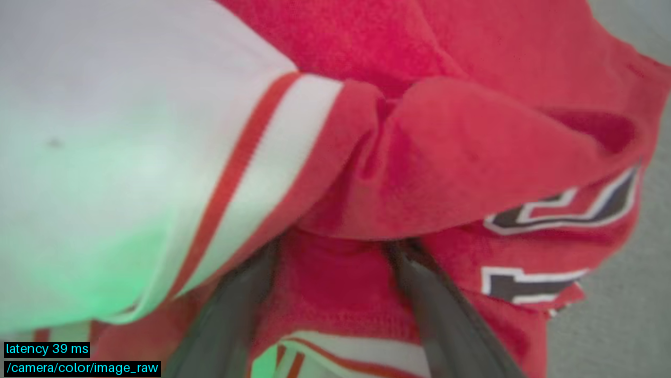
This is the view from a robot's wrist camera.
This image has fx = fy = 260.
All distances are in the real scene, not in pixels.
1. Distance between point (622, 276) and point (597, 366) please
~2.3 in
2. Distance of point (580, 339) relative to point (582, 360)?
I get 0.5 in.
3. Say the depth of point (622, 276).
The depth is 6.2 in.
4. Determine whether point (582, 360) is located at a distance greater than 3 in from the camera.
Yes.
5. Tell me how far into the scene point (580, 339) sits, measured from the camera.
The camera is 5.8 in from point (580, 339).
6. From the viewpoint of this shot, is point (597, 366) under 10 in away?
Yes.
